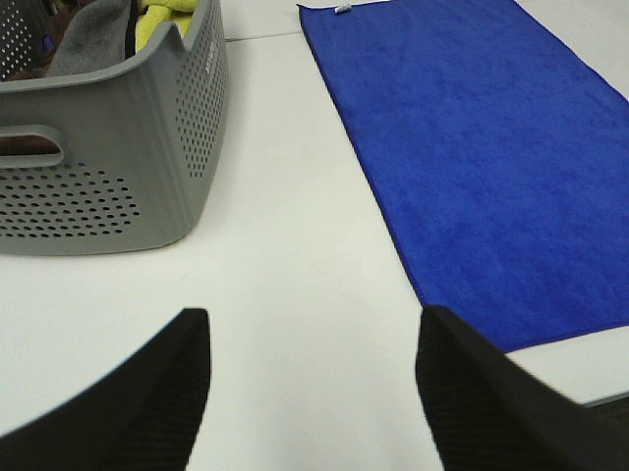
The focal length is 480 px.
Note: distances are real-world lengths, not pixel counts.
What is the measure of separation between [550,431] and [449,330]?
3.5 cm

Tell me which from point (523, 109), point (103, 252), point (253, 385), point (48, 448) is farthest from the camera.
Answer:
point (523, 109)

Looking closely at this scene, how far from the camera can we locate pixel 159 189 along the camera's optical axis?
1.262 feet

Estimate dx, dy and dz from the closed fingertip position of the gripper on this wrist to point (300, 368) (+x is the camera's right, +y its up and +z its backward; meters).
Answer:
(-0.009, -0.086, -0.251)

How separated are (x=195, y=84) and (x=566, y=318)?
36.3 cm

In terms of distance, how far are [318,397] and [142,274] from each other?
0.617ft

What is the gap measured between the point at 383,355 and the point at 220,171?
0.25 metres

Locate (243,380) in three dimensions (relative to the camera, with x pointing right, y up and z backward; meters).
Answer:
(-0.052, -0.125, -0.366)

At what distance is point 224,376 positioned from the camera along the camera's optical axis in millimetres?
369

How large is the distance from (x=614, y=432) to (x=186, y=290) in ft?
1.25

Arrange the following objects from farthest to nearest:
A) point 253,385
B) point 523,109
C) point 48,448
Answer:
point 523,109
point 253,385
point 48,448

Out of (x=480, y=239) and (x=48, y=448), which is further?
(x=480, y=239)

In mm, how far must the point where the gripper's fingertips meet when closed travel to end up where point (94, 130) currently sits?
260

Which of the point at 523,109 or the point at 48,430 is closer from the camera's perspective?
the point at 48,430

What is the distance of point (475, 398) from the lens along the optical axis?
0.284ft

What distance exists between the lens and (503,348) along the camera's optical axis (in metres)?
0.38

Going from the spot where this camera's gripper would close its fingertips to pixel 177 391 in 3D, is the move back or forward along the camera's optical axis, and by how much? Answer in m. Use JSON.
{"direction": "back", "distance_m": 0.026}

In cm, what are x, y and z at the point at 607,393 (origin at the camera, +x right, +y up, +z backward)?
(21.6, -13.2, -35.7)

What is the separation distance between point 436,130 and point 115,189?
0.34 meters

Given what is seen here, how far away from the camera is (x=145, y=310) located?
0.41 metres

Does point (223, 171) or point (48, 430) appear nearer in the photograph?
point (48, 430)

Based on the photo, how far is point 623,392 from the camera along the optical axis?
1.180 ft

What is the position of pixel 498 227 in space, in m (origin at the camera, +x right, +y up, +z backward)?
(0.174, -0.012, -0.457)

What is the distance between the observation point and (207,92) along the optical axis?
18.05 inches

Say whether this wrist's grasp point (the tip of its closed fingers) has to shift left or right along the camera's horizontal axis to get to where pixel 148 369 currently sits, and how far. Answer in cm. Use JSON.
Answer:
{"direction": "left", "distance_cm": 2.9}

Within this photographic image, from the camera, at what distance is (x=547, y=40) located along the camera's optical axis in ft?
2.14

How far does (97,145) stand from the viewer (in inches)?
13.03
